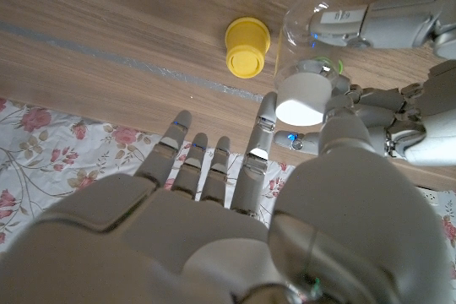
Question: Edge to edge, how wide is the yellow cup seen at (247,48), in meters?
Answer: 0.048 m

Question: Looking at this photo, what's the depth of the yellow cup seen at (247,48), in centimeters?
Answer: 20.1 cm

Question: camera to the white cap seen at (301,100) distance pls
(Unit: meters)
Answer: 0.128 m

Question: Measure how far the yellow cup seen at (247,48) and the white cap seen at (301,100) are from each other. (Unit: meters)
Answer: 0.107 m

